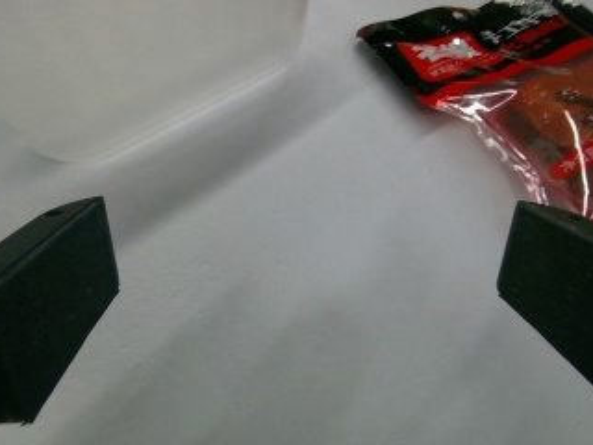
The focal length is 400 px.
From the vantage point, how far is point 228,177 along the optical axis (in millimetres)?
156

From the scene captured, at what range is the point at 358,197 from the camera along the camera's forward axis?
6.09 inches

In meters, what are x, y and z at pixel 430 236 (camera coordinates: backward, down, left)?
(-0.147, 0.005, -0.048)

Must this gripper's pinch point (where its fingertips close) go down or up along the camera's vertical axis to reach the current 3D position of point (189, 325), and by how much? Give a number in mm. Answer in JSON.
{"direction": "down", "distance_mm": 26}

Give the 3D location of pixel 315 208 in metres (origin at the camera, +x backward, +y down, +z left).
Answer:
(-0.151, -0.005, -0.007)

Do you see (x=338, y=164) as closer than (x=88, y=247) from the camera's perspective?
No

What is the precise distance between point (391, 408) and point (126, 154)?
133 mm

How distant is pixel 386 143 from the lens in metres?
0.170

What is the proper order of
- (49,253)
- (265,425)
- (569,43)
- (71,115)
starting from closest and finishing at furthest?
(49,253) < (265,425) < (71,115) < (569,43)

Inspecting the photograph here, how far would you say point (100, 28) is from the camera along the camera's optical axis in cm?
11.7

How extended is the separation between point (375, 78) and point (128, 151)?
117 mm

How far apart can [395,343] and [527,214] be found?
59 millimetres

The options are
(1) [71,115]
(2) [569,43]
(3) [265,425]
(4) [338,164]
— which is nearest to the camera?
(3) [265,425]

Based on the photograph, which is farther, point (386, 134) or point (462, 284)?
point (386, 134)

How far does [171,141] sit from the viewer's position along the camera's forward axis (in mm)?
165

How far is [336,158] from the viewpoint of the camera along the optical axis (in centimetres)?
16.4

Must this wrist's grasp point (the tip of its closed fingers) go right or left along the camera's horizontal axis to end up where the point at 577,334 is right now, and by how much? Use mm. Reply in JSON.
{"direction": "right", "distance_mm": 45}

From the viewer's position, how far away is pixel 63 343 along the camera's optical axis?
0.230ft

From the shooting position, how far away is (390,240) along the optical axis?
0.145m

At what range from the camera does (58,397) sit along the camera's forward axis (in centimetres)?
11.1

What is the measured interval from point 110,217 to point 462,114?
144 mm

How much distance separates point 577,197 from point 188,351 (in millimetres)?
138

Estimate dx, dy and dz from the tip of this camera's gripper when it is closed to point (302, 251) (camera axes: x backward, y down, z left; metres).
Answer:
(-0.028, 0.004, 0.003)

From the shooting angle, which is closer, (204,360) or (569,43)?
(204,360)

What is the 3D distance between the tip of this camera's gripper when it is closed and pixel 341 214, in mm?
40

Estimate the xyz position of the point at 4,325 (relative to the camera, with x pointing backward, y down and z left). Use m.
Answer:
(-0.056, 0.015, 0.043)
